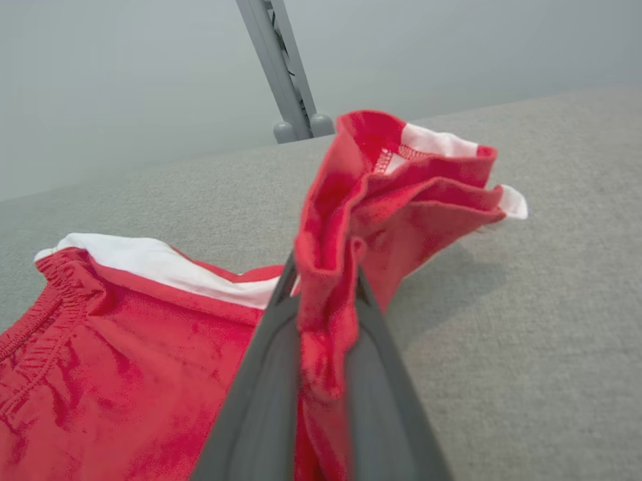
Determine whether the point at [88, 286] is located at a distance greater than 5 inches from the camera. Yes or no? Yes
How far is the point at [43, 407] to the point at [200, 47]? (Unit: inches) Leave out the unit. 21.1
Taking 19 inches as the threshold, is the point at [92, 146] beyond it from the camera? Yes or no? Yes
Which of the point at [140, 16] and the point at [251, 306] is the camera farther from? point at [140, 16]
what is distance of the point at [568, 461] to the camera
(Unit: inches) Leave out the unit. 5.0
